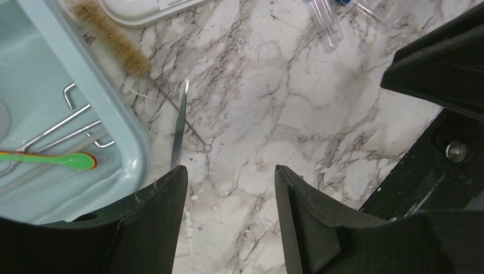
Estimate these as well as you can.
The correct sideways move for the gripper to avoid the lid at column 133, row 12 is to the right.
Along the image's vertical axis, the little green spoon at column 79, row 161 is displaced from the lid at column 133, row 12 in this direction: down.
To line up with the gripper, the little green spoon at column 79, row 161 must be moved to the right in this image.
